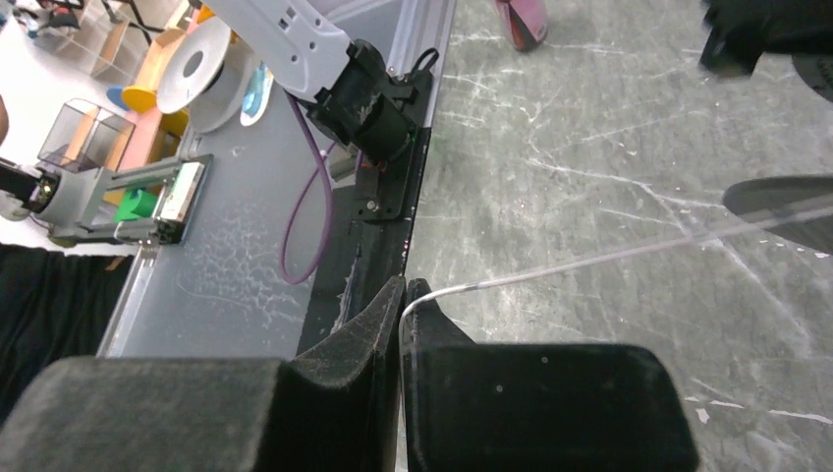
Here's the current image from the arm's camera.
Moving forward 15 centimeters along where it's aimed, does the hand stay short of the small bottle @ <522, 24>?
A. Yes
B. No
A
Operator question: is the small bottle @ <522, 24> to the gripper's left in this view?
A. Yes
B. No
B
